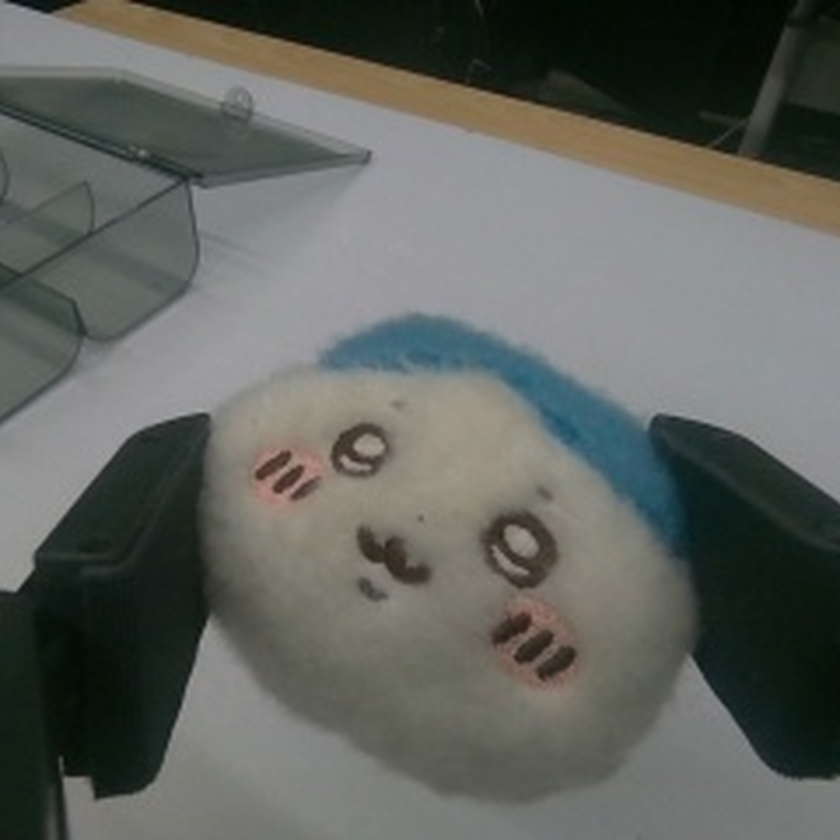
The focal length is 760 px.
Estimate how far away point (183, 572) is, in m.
0.075
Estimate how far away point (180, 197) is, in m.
0.279
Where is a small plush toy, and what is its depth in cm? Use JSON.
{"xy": [453, 589], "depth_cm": 7.1}
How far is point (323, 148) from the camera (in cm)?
39.4
